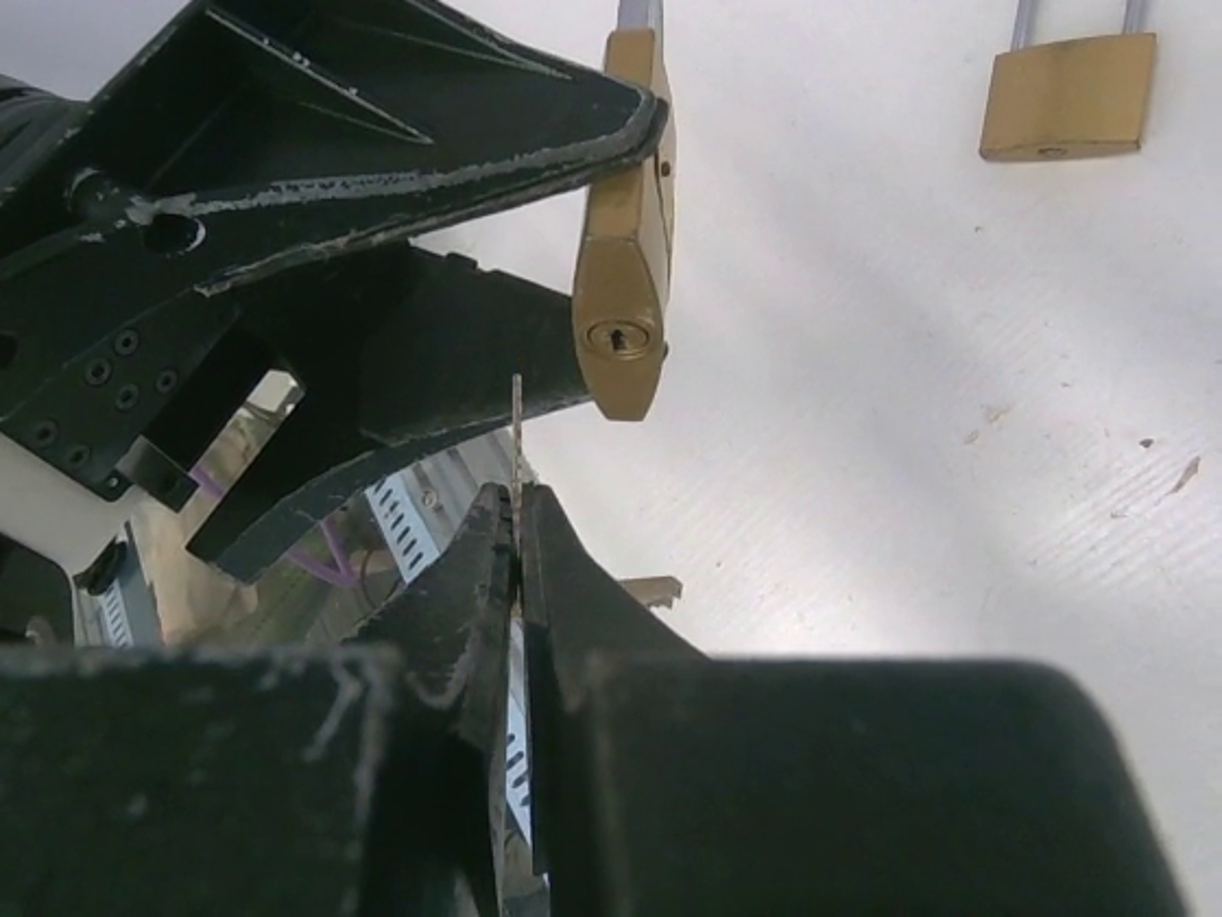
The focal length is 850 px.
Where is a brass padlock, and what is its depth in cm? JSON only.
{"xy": [1070, 99], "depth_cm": 33.9}
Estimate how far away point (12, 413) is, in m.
0.138
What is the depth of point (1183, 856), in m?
0.293
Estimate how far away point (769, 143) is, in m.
0.441
